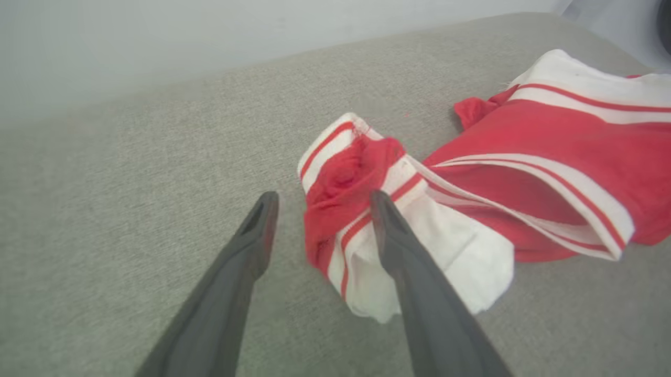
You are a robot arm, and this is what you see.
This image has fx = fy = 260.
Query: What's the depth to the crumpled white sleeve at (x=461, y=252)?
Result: Estimated at 11.5 centimetres.
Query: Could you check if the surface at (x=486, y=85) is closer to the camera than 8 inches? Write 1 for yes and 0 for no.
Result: 0
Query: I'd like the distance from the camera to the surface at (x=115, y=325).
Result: I'd say 12.6 centimetres.
